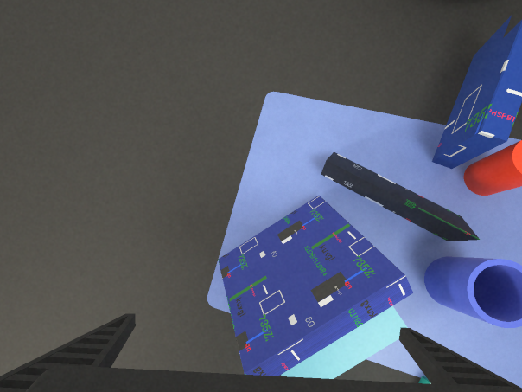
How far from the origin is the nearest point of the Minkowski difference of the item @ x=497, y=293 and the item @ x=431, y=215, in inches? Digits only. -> 0.5
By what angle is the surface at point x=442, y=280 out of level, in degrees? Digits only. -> 90
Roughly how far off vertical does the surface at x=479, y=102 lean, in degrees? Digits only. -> 0
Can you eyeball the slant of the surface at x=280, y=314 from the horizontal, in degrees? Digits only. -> 52
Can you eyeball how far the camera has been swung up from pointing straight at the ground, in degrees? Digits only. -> 11
